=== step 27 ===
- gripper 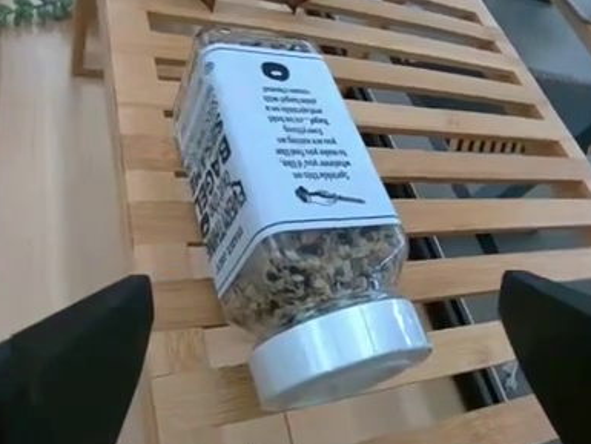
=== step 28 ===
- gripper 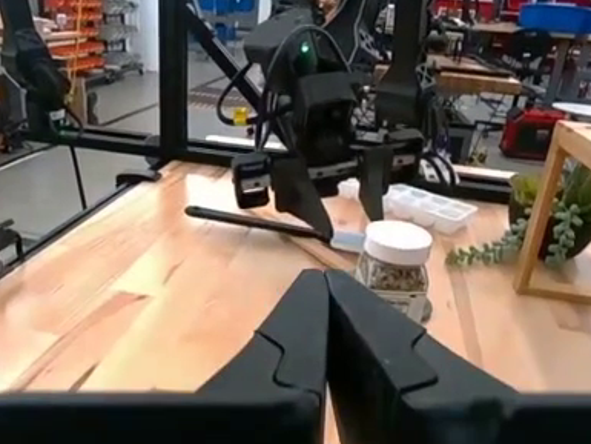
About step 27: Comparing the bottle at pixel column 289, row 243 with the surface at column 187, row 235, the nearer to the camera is the bottle at pixel column 289, row 243.
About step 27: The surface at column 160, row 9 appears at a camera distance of 0.203 metres.
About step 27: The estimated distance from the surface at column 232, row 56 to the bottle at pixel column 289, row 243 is 0.061 metres.
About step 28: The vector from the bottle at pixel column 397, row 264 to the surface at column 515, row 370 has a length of 0.150 metres.
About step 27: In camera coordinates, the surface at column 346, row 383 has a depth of 0.123 metres.
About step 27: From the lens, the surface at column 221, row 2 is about 0.224 metres away.
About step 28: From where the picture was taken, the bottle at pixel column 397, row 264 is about 0.319 metres away.
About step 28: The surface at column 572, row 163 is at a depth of 0.564 metres.
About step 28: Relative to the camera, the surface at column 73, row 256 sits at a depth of 0.487 metres.
